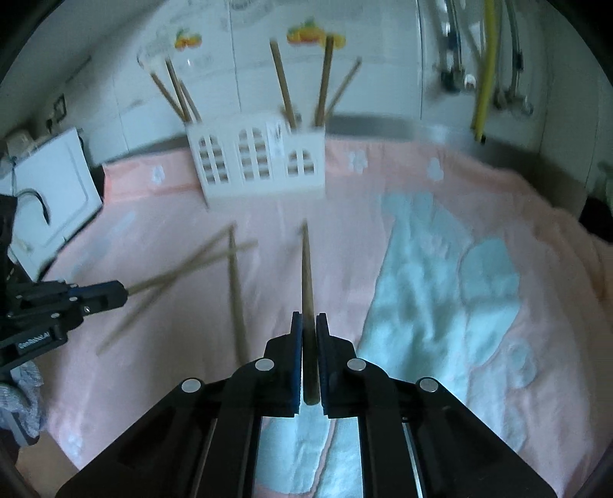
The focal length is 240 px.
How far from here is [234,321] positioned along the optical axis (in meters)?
0.193

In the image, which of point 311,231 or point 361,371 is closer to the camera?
point 361,371

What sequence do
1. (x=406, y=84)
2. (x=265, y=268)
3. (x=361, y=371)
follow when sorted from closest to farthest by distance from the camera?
(x=361, y=371) < (x=265, y=268) < (x=406, y=84)

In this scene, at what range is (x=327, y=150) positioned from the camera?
1.212ft

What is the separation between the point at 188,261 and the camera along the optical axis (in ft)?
0.843

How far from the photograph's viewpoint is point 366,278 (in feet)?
0.727

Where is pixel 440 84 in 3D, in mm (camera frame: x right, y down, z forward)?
(240, -313, 277)

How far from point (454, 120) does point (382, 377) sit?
46.5 centimetres

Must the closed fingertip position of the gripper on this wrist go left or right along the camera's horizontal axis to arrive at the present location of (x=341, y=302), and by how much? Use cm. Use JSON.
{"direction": "right", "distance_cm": 3.1}

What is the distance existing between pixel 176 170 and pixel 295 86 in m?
0.289

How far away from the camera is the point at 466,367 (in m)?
0.140

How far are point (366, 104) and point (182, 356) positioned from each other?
445 millimetres

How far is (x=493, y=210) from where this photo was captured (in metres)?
0.293

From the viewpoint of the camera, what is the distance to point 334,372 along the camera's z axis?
0.253 feet

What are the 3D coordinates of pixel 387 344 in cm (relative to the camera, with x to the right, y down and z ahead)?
(6.3, 6.4, 16.6)

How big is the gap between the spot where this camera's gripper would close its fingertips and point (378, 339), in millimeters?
74

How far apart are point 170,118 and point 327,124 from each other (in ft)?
1.092

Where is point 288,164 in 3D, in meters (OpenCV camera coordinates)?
(-0.023, -0.129, 0.300)

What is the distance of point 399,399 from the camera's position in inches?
2.55

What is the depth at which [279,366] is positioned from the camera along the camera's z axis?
7.9 cm

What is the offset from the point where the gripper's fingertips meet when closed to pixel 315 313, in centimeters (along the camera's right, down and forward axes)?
(0.8, 0.8, 6.6)

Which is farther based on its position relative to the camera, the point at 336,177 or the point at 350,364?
the point at 336,177

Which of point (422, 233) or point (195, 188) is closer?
point (422, 233)

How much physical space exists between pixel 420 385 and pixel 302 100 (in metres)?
0.432

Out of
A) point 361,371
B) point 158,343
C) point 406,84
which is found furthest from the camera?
point 406,84

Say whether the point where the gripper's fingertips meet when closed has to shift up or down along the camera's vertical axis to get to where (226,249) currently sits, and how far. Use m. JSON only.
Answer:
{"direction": "up", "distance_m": 0.050}

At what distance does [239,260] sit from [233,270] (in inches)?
0.62
